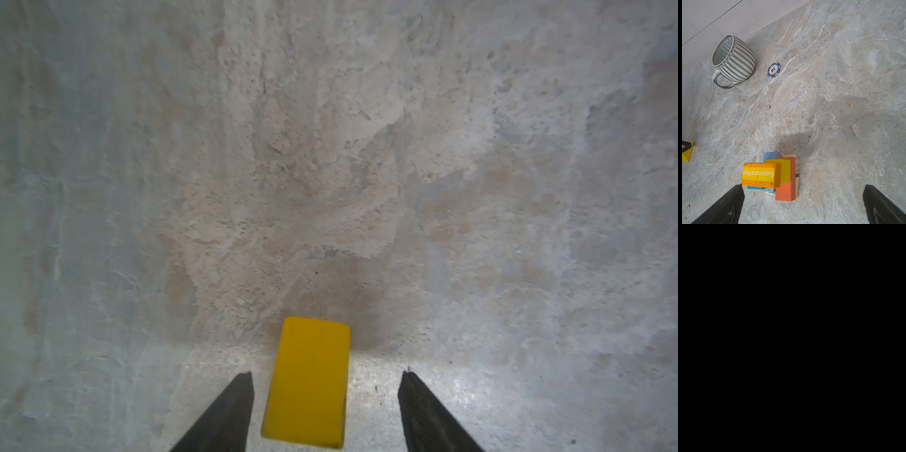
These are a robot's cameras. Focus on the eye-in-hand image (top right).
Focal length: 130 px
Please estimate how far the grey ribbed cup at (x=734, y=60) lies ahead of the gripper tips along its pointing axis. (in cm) 27 cm.
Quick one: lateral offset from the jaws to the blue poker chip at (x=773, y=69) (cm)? 7 cm left.
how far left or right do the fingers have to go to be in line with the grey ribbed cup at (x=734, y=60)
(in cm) 16 cm left.
